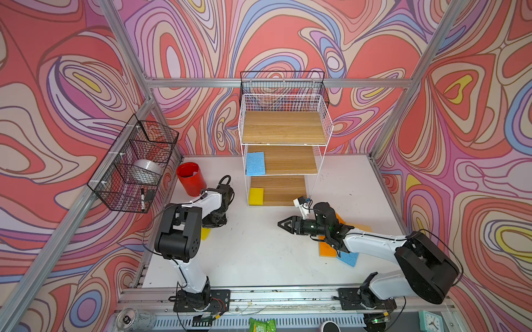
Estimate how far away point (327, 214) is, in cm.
65.9
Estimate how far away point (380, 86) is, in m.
0.978
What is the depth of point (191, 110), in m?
1.046
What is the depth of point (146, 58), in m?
0.853
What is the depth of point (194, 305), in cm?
67.9
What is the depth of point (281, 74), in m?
0.936
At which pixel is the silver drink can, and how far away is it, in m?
(132, 319), 0.586 m
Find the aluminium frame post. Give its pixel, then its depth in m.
(449, 13), 0.740 m
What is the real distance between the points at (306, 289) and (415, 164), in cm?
73.2
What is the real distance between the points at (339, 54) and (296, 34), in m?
0.206
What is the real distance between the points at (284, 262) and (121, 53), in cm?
105.4
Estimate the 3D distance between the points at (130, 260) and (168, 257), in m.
0.453
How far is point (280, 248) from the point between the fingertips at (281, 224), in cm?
12.8
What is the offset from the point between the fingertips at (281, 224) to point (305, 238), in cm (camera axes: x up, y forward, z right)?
-8.4, 8.0, 11.1
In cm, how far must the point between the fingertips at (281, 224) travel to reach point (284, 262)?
16.5
